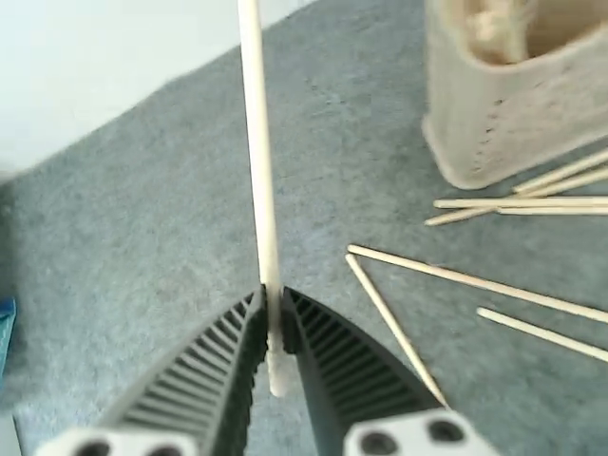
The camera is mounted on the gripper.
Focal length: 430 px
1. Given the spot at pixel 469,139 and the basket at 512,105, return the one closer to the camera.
the basket at 512,105
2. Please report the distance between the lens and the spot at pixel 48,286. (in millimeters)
403mm
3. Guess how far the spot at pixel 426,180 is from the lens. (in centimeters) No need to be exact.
32cm
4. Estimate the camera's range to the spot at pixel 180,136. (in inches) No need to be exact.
15in
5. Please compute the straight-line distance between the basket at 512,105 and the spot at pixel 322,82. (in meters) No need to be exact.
0.20m
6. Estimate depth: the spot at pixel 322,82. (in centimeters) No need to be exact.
36cm
